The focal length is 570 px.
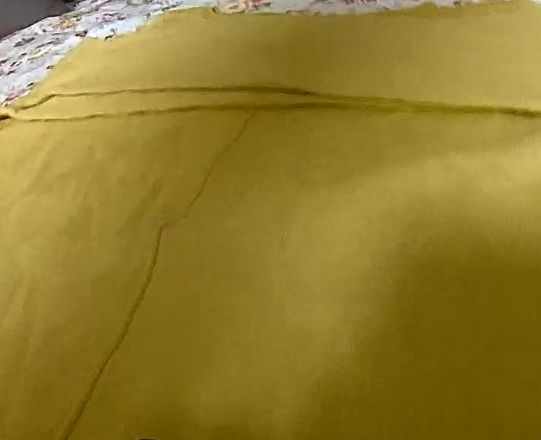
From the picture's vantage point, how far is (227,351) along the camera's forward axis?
189 millimetres

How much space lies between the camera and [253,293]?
20.5cm

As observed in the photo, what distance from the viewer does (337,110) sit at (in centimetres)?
28.8

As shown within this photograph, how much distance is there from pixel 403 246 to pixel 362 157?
0.198 ft

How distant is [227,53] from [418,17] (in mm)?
133

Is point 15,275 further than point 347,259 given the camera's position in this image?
Yes

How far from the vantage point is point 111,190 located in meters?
0.282

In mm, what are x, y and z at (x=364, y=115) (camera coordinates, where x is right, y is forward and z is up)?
(45, 277, 52)

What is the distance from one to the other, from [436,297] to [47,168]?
24.0 centimetres

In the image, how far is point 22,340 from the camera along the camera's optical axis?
0.729 feet

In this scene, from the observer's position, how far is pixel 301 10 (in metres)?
0.436

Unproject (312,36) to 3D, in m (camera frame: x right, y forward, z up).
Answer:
(0.024, 0.363, 0.121)

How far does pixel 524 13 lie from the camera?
1.142ft

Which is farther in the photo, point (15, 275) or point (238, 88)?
point (238, 88)

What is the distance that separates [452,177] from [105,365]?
15.3cm

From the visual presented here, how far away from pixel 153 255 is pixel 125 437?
83 millimetres

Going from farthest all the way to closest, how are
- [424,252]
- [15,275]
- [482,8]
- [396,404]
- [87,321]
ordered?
[482,8], [15,275], [87,321], [424,252], [396,404]

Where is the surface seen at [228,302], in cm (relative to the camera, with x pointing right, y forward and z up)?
(-1.6, 20.5, -2.9)

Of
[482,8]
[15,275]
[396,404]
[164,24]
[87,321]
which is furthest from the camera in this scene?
[164,24]

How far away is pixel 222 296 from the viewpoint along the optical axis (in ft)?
0.682

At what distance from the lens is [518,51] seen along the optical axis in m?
0.301

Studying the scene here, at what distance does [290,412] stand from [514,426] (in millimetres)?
66

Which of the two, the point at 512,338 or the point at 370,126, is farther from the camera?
the point at 370,126
